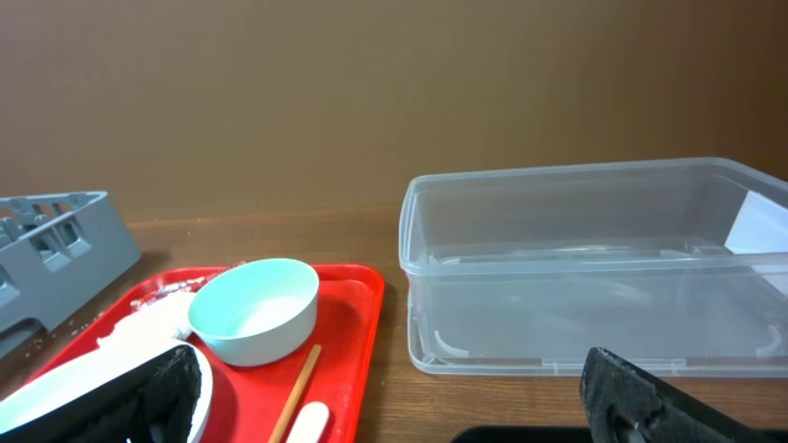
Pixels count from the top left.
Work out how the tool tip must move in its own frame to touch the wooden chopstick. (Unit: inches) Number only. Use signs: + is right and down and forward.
[-3.0, 7.1, 5.5]
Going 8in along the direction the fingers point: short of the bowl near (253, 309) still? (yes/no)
Yes.
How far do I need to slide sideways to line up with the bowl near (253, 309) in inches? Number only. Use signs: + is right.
-5.5
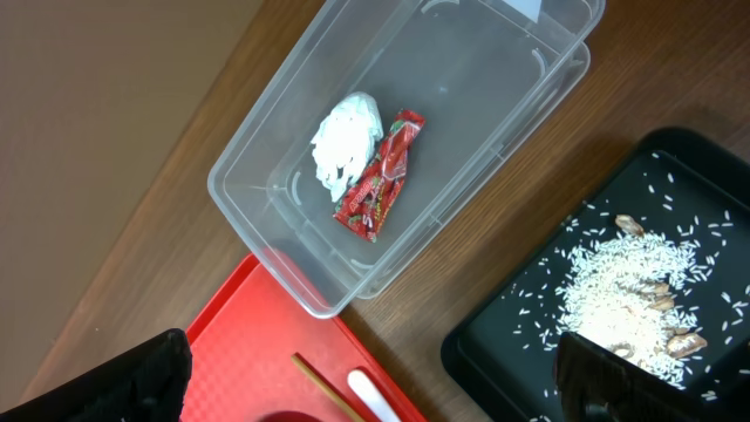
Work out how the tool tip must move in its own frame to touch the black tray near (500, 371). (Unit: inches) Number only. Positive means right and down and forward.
[4.7, 8.4, 7.4]
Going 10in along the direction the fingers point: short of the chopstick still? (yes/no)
No.
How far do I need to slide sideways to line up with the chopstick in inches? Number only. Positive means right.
-1.5
